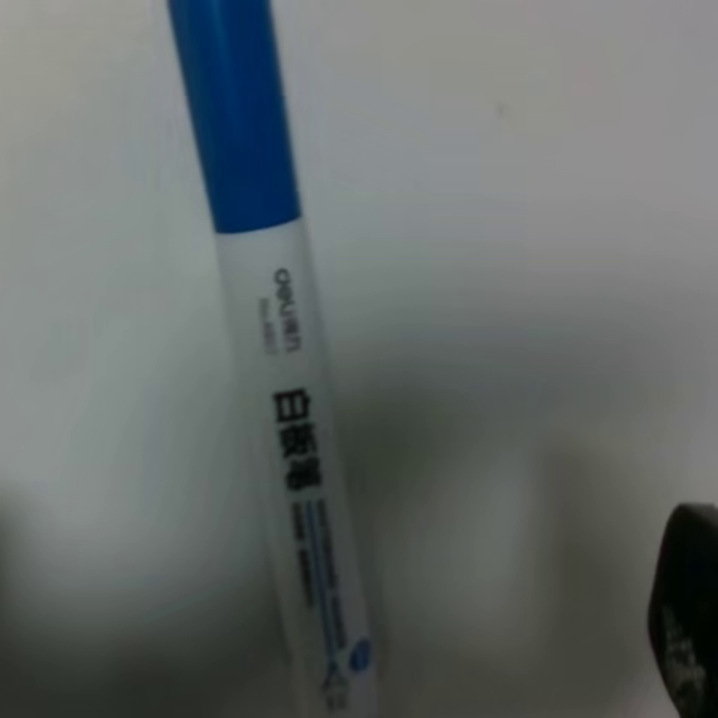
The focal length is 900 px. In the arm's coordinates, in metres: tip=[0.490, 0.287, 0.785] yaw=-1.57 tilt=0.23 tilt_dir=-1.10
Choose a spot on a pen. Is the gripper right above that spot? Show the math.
Pen: pixel (225, 36)
Going straight down, the gripper lands at: (216, 463)
Error right in the image ≈ 0.001 m
Error up in the image ≈ 0.072 m
Image right, in the arm's axes = (cos(yaw), sin(yaw)) = (cos(-1.57), sin(-1.57)) = (0.001, -1.000)
Image up, in the arm's axes = (-sin(yaw), cos(yaw)) = (1.000, 0.001)
Move = error right × image right + error up × image up = 0.001 × (0.001, -1.000) + 0.072 × (1.000, 0.001) = (0.072, -0.001) m
New position = tip + move = (0.490, 0.287) + (0.072, -0.001) = (0.562, 0.286) m
Distance to move = √(0.072² + (-0.001)²) = 0.072 m
Lined up (within 0.02 m)? 0.072 ≥ 0.02, so no
